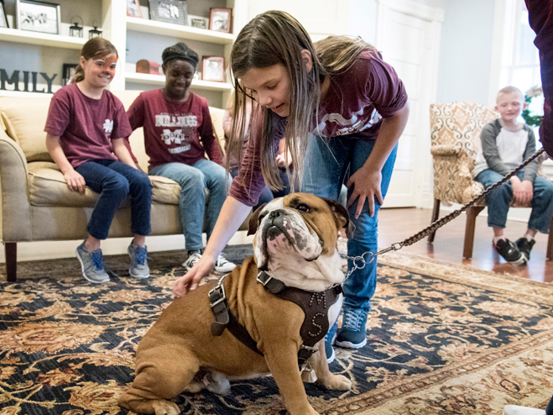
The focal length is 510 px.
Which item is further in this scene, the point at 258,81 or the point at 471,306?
the point at 471,306

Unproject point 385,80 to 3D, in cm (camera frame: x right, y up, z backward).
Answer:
(29, 34, -135)

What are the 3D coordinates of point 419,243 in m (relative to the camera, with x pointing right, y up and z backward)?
(1.16, -0.29, -4.07)

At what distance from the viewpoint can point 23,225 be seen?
2.56 m

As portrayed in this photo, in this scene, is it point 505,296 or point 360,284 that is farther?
point 505,296

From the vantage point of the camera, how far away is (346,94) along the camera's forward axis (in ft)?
4.45

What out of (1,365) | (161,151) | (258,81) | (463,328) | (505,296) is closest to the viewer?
(258,81)

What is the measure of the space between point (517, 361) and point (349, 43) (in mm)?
1176

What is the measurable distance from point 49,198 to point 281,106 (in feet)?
5.70

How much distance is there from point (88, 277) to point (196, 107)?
4.17 ft

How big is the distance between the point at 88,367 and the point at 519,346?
4.83 feet

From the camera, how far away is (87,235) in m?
2.72

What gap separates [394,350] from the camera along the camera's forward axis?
5.73 ft

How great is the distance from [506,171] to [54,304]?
304 cm

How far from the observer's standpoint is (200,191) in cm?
291

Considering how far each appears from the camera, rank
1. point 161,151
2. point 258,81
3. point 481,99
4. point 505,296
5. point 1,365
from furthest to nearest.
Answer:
point 481,99
point 161,151
point 505,296
point 1,365
point 258,81

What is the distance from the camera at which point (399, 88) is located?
1.40 m

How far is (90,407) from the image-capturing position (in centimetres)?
130

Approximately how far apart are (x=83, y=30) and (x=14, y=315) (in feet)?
10.6

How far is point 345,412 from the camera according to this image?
1.30 metres

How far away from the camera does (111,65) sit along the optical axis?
2823mm

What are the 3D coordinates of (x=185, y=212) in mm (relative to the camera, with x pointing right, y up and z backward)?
(-508, -31, -2905)

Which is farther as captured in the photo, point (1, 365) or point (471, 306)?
point (471, 306)
